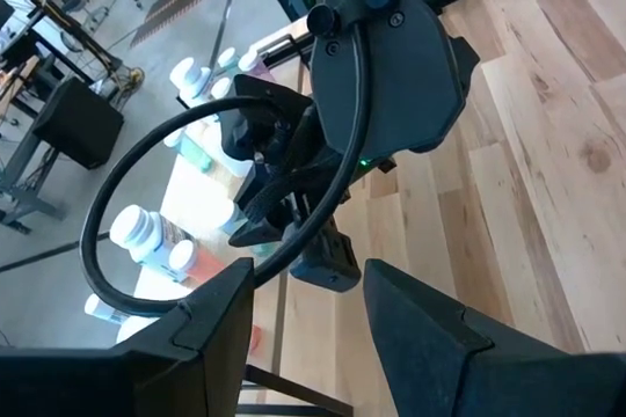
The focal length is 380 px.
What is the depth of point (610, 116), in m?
0.385
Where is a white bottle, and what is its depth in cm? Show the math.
Location: (144, 233)
Edge pixels: (142, 264), (164, 219)
Size in the image = √((164 − 142)² + (264 − 219)²) = 50 px
Physical size ≈ 4.6 cm
Distance from the camera = focal length × physical size ÷ size in the image = 380 × 4.6 ÷ 50 = 35.0 cm
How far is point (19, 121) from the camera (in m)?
3.027
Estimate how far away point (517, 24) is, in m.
0.514
